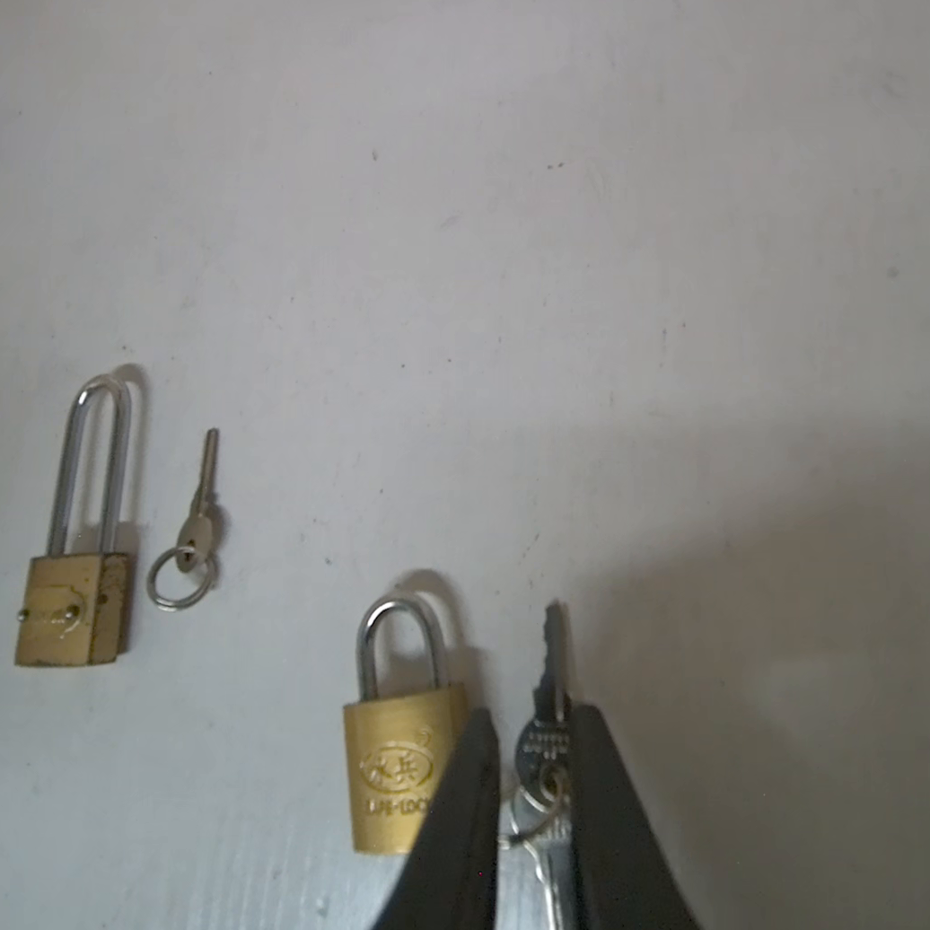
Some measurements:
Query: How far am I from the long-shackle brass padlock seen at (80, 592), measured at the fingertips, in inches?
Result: 5.1
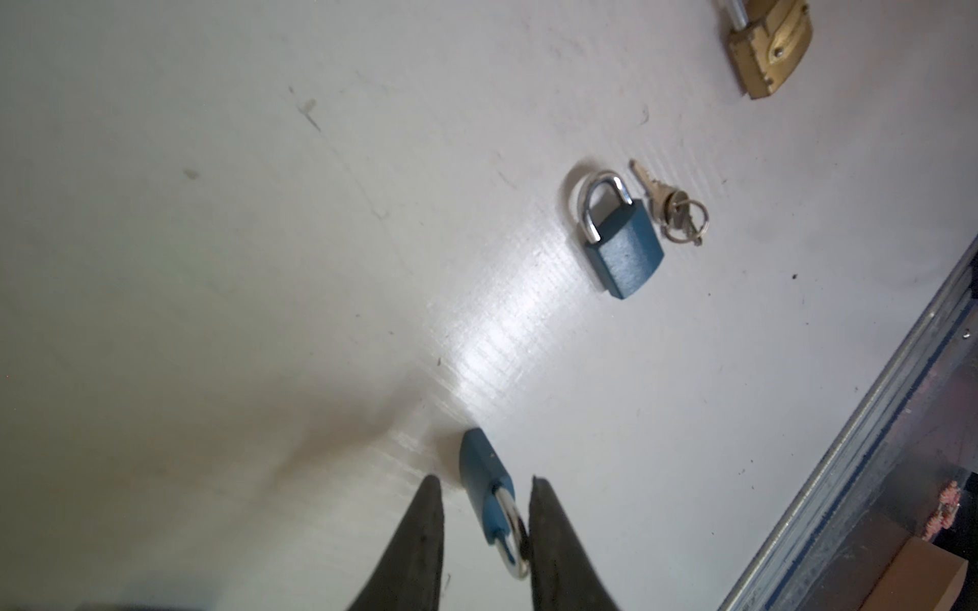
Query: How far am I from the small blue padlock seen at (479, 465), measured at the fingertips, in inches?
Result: 0.7
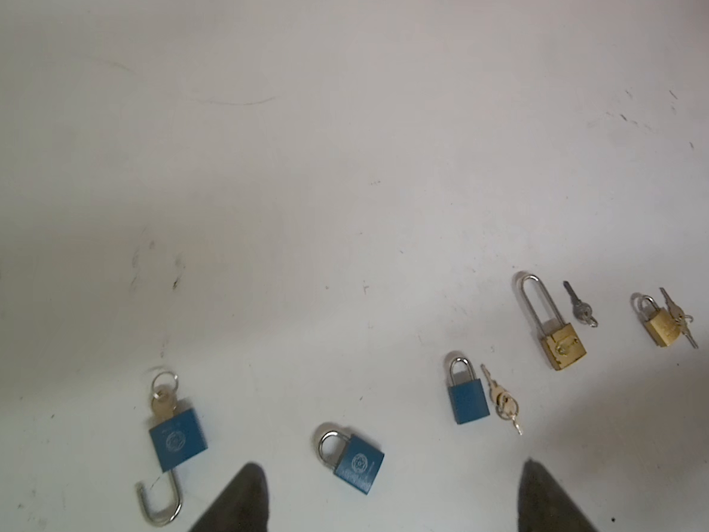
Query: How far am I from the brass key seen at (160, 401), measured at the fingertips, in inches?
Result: 8.1
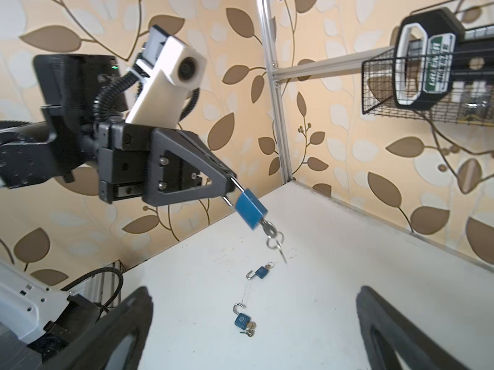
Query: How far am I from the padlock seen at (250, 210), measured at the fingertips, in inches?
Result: 2.9
